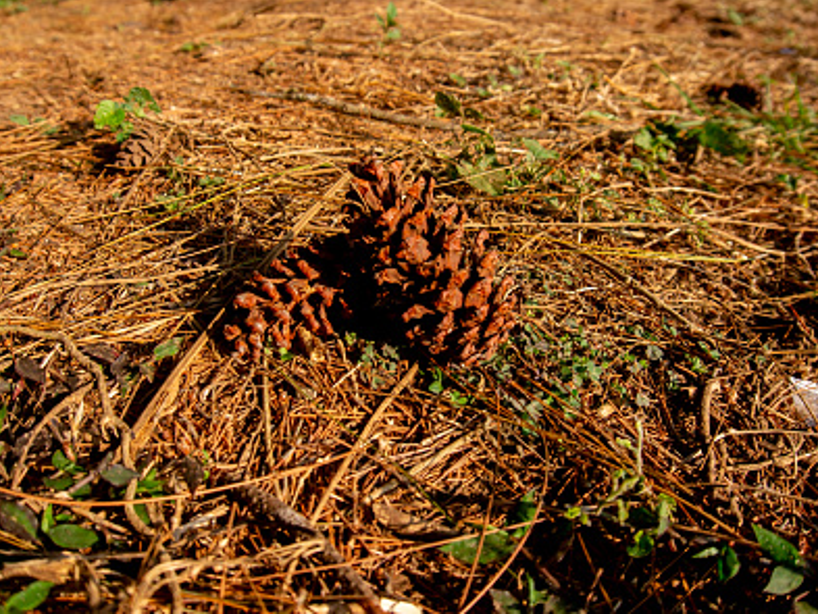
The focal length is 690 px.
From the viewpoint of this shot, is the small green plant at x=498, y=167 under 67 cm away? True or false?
True.
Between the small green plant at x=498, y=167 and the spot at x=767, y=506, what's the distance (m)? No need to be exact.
0.23 m.
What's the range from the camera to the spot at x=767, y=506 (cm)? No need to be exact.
30 cm.
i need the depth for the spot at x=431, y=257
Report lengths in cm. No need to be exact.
32 cm.
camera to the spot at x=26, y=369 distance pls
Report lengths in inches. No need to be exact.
12 in.
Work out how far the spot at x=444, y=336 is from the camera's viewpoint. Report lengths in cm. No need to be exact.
32 cm.
